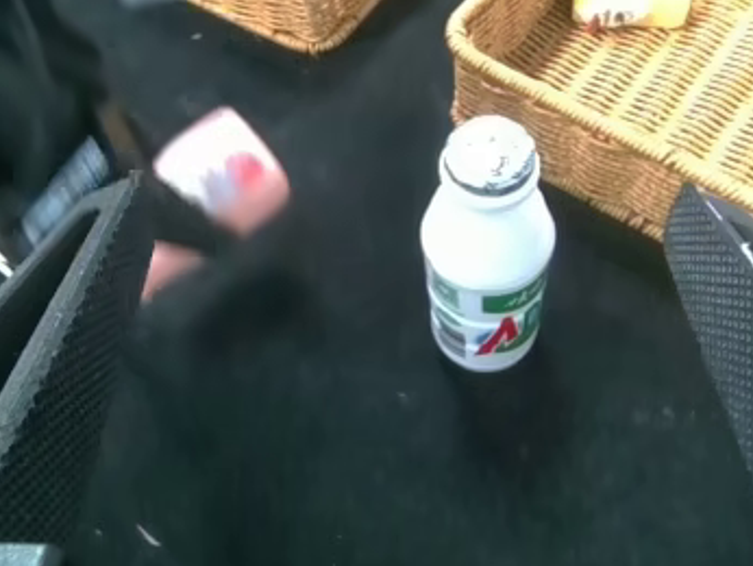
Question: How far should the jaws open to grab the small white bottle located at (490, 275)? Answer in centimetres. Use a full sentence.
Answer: To fit around the small white bottle located at (490, 275), the fingers should spread 5.0 cm.

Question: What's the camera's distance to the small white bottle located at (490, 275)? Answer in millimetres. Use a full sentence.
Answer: Seen from the camera, the small white bottle located at (490, 275) lies at a depth of 261 mm.

